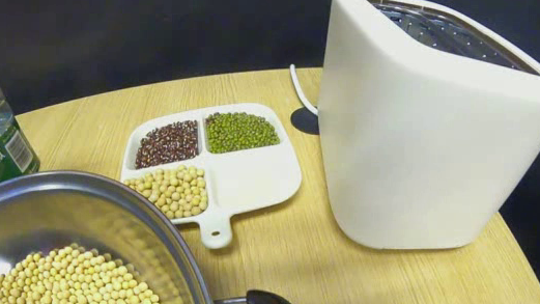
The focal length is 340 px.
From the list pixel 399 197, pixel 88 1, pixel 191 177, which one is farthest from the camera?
pixel 88 1

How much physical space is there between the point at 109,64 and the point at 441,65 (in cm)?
47.3

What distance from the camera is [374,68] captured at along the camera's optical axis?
0.524ft

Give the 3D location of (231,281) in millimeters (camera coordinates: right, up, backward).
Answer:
(-26, -96, -201)

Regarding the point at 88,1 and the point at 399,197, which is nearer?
the point at 399,197

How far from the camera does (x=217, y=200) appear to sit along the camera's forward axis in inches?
9.72

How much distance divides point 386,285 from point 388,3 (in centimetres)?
26.8

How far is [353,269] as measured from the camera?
0.677 feet

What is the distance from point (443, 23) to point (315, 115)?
0.185 m

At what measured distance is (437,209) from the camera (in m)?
0.181

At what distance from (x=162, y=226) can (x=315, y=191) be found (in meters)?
0.149

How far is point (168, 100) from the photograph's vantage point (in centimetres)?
43.2

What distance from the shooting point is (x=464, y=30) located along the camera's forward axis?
0.744 ft

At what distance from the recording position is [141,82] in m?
0.496

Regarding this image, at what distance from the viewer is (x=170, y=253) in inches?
5.76

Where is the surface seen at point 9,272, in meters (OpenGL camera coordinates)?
(-0.211, -0.095, -0.188)

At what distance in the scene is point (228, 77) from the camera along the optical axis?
489mm

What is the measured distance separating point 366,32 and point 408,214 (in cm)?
12.3

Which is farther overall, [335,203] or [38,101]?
[38,101]

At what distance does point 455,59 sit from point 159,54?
0.438m

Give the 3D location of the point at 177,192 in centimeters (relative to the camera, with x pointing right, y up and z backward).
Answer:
(-7.2, -3.4, -24.9)

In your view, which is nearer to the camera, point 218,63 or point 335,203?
point 335,203

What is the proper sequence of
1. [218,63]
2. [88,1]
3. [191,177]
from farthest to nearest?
[218,63] > [88,1] > [191,177]
